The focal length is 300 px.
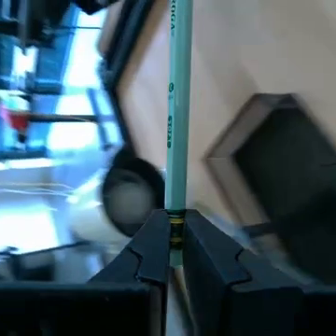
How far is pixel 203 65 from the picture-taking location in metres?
0.42

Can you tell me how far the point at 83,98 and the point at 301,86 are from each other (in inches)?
149.12

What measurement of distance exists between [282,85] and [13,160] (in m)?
5.09

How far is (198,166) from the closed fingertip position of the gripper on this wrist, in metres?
0.34

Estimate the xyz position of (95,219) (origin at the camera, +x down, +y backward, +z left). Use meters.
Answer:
(0.066, -0.388, 0.095)

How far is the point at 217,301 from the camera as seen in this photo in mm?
65

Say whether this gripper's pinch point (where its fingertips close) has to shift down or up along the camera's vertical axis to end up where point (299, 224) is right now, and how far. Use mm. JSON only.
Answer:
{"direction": "down", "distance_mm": 37}

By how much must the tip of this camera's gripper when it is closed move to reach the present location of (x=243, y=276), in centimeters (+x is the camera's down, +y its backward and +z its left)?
(0.2, 4.8, -1.3)

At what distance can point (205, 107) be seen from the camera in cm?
42.5

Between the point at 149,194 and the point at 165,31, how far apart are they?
0.27 metres

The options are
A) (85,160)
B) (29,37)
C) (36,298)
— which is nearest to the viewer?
(36,298)

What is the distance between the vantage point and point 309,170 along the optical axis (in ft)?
0.99

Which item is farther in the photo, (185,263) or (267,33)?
(267,33)

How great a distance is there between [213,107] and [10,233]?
434.2 centimetres

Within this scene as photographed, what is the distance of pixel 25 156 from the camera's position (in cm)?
474.9

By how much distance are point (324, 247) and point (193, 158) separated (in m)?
0.21

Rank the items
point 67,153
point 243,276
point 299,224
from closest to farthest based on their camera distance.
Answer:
point 243,276, point 299,224, point 67,153

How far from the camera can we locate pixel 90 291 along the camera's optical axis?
3.4 cm

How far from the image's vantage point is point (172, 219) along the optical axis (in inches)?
3.91

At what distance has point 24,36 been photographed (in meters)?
0.91

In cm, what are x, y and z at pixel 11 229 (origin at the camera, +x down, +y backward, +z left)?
(86.5, -404.4, 218.0)

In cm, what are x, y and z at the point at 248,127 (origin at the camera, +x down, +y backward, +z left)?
(-4.5, -34.6, -9.0)

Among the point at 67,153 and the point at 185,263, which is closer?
the point at 185,263

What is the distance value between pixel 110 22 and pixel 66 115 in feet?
8.96

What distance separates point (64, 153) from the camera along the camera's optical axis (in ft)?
14.08

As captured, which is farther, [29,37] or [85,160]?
[85,160]

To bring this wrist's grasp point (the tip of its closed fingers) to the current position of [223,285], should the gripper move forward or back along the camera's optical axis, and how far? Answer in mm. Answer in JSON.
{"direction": "back", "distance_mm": 49}
